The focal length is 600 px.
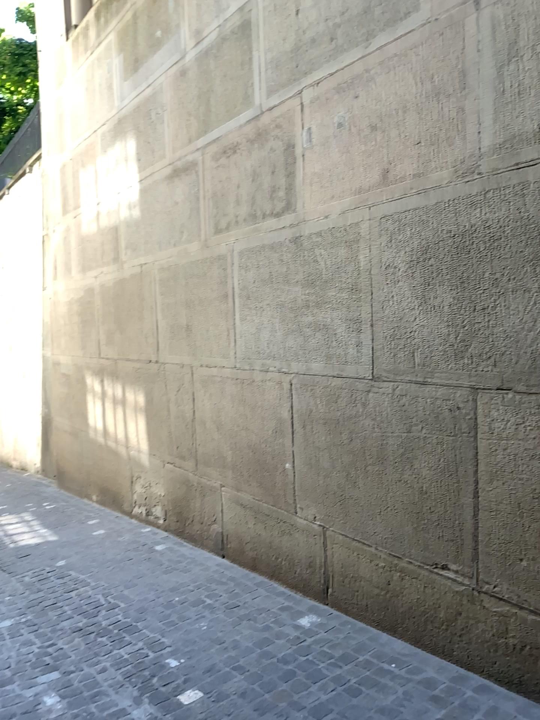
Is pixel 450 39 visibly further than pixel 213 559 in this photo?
No

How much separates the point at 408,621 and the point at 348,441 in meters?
0.95

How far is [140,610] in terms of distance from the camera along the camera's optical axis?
3793 millimetres

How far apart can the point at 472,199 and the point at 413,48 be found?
824mm

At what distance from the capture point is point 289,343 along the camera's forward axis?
3.71 meters

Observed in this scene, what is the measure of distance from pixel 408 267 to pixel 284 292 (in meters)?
1.01

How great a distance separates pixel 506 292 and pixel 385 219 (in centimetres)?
78

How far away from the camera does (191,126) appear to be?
15.2 ft

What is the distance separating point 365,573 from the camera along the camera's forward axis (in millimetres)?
3273

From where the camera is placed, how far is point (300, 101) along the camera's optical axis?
11.5 feet

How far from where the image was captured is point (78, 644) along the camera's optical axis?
135 inches

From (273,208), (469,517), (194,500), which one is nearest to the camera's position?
(469,517)

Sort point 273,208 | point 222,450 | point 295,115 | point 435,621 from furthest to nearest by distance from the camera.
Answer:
1. point 222,450
2. point 273,208
3. point 295,115
4. point 435,621

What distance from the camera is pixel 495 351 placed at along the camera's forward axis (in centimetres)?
252

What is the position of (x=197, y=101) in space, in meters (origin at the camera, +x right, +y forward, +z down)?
(-0.56, 4.55, -1.94)

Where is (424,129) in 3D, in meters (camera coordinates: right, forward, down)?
(0.71, 2.76, -1.05)

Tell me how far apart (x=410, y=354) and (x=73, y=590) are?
2985 mm

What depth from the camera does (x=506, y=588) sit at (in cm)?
254

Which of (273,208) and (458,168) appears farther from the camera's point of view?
(273,208)

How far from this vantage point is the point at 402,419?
299 centimetres

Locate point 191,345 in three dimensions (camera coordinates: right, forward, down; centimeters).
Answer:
(-64, 479, -10)

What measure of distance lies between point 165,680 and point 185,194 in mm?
3417

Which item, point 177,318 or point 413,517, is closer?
point 413,517
